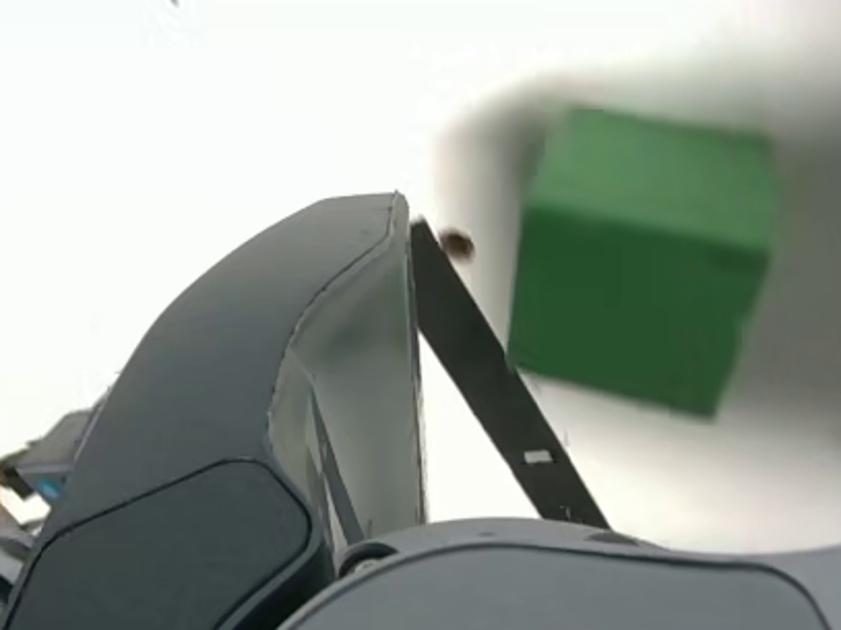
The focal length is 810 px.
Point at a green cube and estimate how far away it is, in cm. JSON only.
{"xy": [649, 213], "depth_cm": 13.4}
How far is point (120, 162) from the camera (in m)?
0.22
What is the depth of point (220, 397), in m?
0.08
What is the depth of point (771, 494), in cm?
20.6
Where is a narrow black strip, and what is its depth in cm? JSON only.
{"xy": [453, 325], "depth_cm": 21.1}
